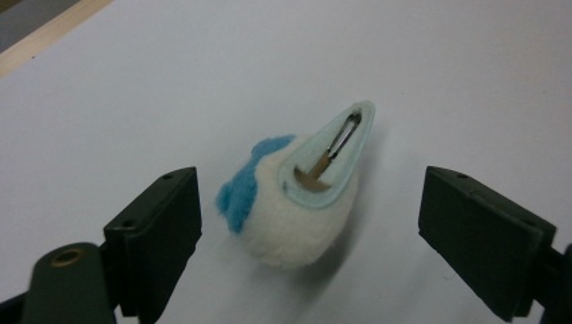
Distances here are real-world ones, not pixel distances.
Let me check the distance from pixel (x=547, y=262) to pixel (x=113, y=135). 23.1 cm
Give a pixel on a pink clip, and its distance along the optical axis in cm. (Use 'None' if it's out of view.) None
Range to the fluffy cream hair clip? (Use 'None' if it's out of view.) 11.9 cm
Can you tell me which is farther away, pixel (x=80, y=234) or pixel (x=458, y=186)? Pixel (x=80, y=234)
